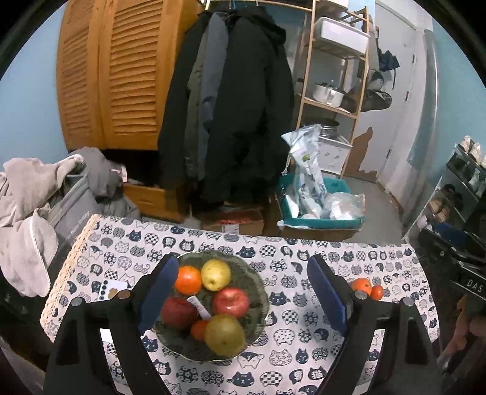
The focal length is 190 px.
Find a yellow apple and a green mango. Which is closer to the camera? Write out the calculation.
Yellow apple: at (216, 275), depth ≈ 33.3 cm
Green mango: at (224, 335), depth ≈ 23.6 cm
Depths: 23.6 < 33.3
Closer: green mango
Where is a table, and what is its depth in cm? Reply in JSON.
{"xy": [304, 358], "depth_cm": 25.4}
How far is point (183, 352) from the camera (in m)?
0.25
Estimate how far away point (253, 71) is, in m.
0.47
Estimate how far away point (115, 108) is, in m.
0.58
